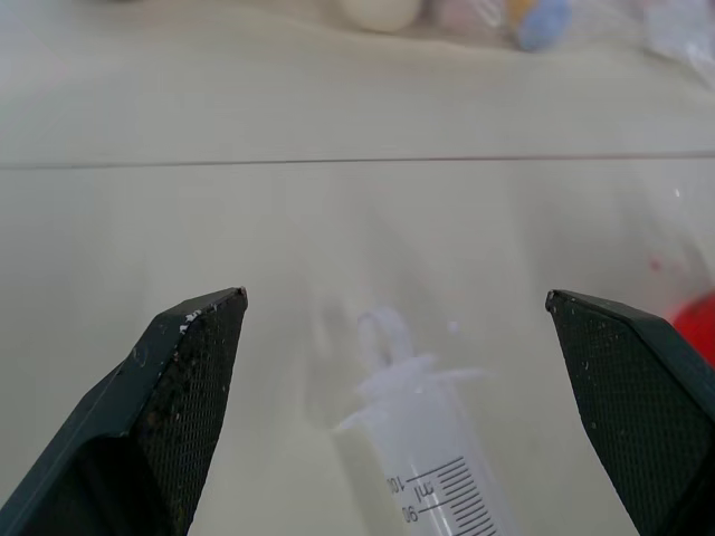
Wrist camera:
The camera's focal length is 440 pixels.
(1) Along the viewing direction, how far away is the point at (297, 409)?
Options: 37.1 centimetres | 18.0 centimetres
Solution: 18.0 centimetres
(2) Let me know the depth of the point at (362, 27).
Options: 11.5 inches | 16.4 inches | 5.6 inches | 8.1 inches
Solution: 11.5 inches
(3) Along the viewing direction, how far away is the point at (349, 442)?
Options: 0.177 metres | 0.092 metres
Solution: 0.177 metres
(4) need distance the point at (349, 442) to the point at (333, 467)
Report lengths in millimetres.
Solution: 11 millimetres
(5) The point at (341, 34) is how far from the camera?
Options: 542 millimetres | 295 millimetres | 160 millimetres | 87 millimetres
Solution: 295 millimetres
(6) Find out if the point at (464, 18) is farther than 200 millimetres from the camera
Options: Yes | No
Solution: Yes
